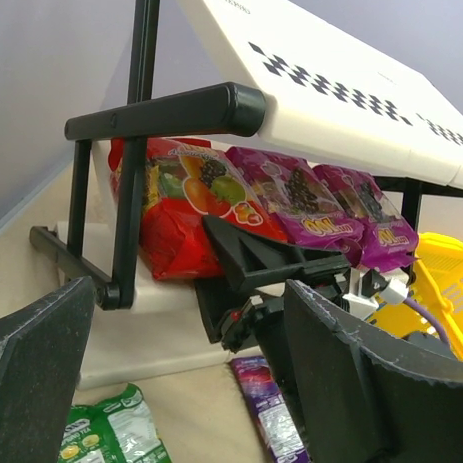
**Question:** Measure how far the green bag at (x=108, y=434) is from the gripper's fingertips.
**Answer:** 38.0 cm

